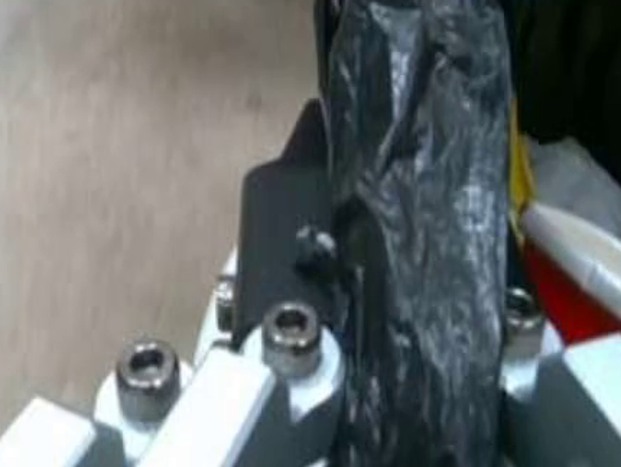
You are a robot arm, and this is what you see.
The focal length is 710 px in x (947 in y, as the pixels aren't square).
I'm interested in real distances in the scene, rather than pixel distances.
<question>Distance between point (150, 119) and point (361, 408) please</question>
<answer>Straight-line distance, point (150, 119) to point (361, 408): 486 millimetres.</answer>
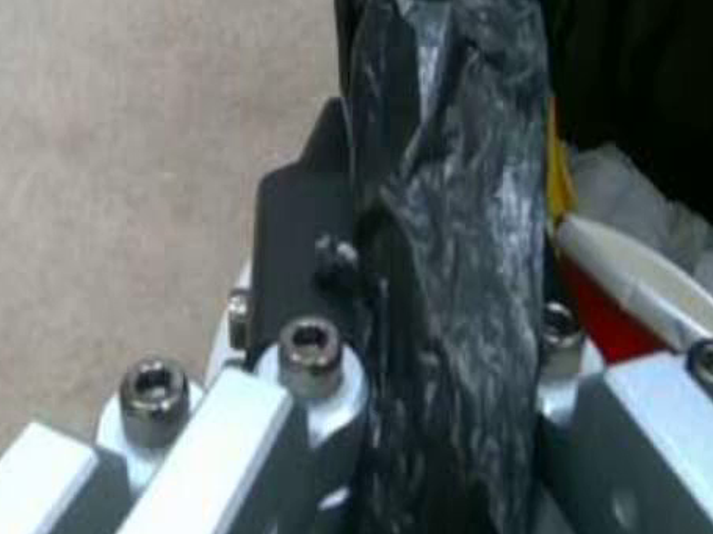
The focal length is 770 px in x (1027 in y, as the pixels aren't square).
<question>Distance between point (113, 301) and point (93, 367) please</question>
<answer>Straight-line distance, point (113, 301) to point (93, 367): 37 millimetres.</answer>
